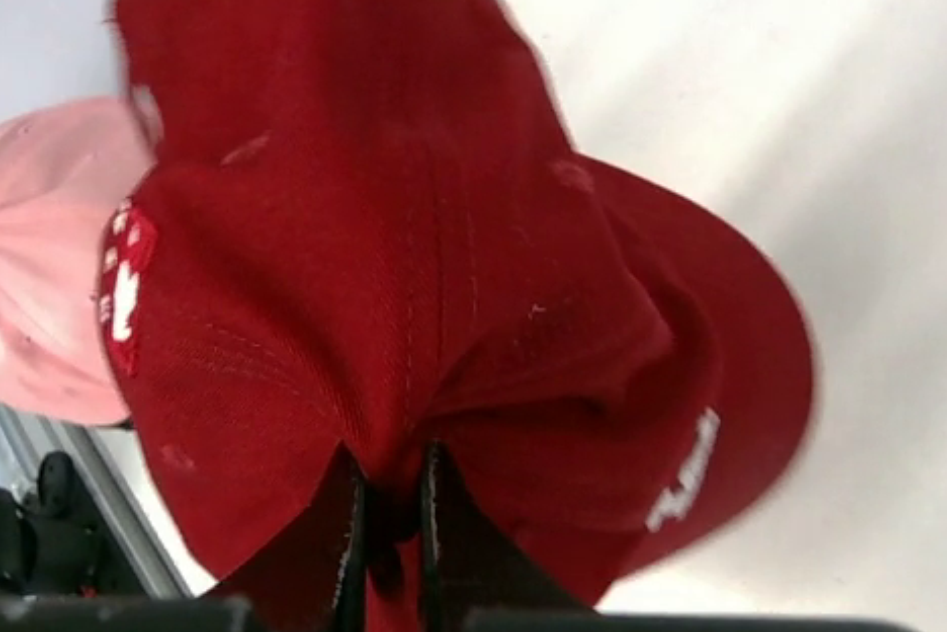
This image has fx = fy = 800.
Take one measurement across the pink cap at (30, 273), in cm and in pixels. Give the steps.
True span ≈ 16.1 cm
Edges: (18, 408), (45, 109)
Span in pixels = √((45 - 18)² + (408 - 109)²) = 300 px
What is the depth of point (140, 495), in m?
0.658
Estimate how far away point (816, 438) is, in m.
0.410
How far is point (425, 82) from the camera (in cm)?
15.9
